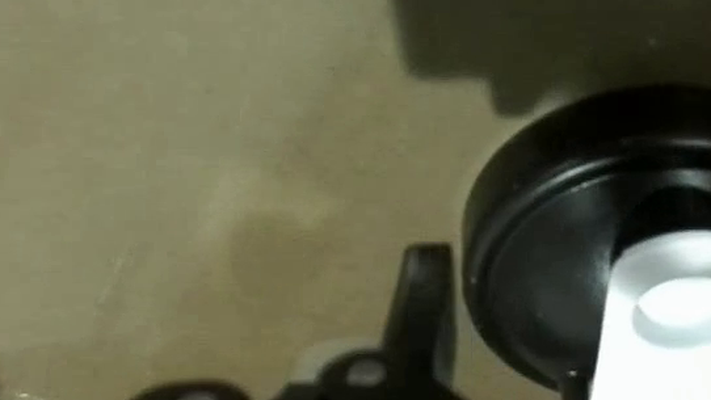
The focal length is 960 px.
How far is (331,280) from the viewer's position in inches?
10.55

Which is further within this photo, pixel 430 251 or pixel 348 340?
pixel 348 340

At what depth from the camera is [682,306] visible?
0.198 metres

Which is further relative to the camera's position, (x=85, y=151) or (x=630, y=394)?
(x=85, y=151)

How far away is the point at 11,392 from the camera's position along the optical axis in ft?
1.039

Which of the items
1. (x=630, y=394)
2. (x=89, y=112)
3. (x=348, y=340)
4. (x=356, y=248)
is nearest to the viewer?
(x=630, y=394)

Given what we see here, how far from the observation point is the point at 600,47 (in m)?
0.207

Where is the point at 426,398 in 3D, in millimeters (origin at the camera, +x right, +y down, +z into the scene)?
(8, 23, 112)

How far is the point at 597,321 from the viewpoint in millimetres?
222

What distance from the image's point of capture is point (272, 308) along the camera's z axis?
0.279 m

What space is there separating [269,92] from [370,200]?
39mm

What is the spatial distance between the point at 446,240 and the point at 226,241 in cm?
5.7

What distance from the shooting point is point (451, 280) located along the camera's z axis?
145mm

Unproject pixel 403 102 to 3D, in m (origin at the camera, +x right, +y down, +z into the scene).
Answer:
(0.011, -0.022, 0.224)

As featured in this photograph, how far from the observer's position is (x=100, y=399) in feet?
1.034

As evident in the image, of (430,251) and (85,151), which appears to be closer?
(430,251)

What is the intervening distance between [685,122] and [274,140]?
9.7 centimetres

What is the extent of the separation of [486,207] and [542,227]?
14mm

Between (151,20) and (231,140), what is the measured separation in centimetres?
3.5

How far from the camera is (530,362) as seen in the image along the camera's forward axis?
0.236 metres

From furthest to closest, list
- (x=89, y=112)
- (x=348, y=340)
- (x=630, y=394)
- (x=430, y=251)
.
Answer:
(x=348, y=340) > (x=89, y=112) > (x=630, y=394) > (x=430, y=251)

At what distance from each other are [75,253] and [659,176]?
15.6cm

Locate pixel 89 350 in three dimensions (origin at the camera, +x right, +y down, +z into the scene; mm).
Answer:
(-75, 44, 299)
